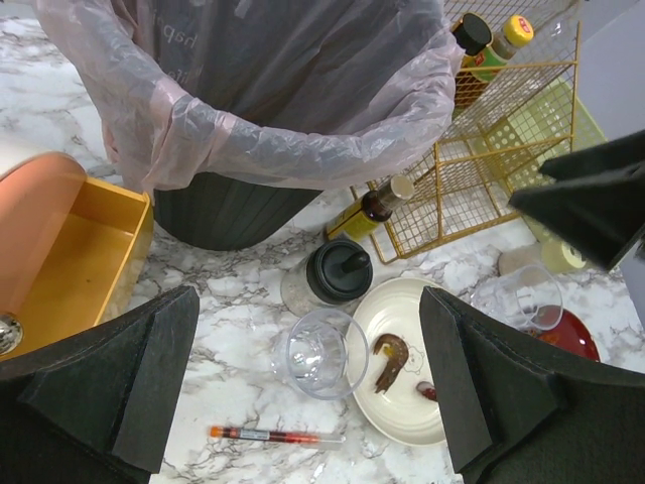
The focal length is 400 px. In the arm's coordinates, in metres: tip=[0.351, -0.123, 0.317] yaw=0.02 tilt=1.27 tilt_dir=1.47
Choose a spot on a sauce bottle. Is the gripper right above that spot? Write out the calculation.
Sauce bottle: pixel (373, 209)
Going straight down, the gripper lands at: (206, 363)
Offset right in the image: about 0.137 m
Offset up in the image: about 0.150 m
Image right, in the arm's axes = (cos(yaw), sin(yaw)) = (cos(0.02), sin(0.02)) = (1.000, 0.020)
Image up, in the arm's axes = (-sin(yaw), cos(yaw)) = (-0.020, 1.000)
Move = offset right * image right + offset up * image up = 0.137 * (1.000, 0.020) + 0.150 * (-0.020, 1.000) = (0.134, 0.153) m
New position = tip + move = (0.351, -0.123) + (0.134, 0.153) = (0.485, 0.030) m
Length of the move = sqrt(0.134^2 + 0.153^2) = 0.203 m
Lined up (within 0.02 m)? 0.203 >= 0.02, so no
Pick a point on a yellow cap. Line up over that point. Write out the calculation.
Yellow cap: pixel (518, 30)
Going straight down, the gripper lands at: (206, 363)
Offset right in the image: about 0.253 m
Offset up in the image: about 0.326 m
Image right, in the arm's axes = (cos(yaw), sin(yaw)) = (cos(0.02), sin(0.02)) = (1.000, 0.020)
Image up, in the arm's axes = (-sin(yaw), cos(yaw)) = (-0.020, 1.000)
Move = offset right * image right + offset up * image up = 0.253 * (1.000, 0.020) + 0.326 * (-0.020, 1.000) = (0.246, 0.331) m
New position = tip + move = (0.351, -0.123) + (0.246, 0.331) = (0.597, 0.208) m
Length of the move = sqrt(0.246^2 + 0.331^2) = 0.412 m
Lined up to begin with (within 0.02 m)? 0.412 >= 0.02, so no
